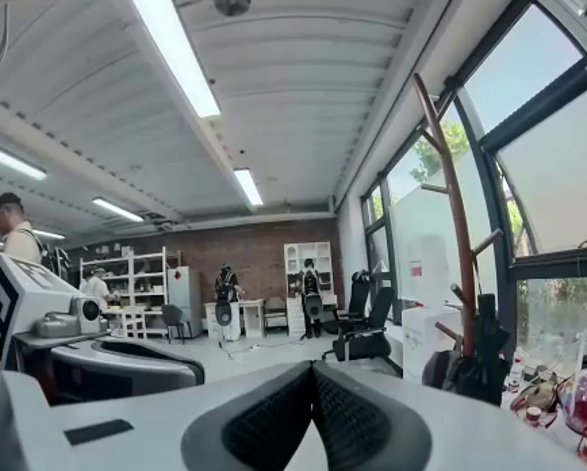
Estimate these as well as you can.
Question: For this image, determine the depth of the spot at pixel (323,305). (Unit: metres)
Answer: roughly 3.65 meters

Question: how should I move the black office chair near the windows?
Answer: grip the backrest and roll it

Question: Find which of the spot at pixel (437,301) and the spot at pixel (282,199) lies farther from the camera.
Answer: the spot at pixel (282,199)

Question: Give the depth of the stand @ (457,207) relative to the camera. (Unit: metres)
Answer: roughly 0.41 meters

Question: What's the straight distance from the spot at pixel (437,301) over to the stand @ (457,207) in metres?
Answer: roughly 0.91 meters

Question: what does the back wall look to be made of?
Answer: red-brown brick

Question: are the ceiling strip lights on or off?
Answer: on

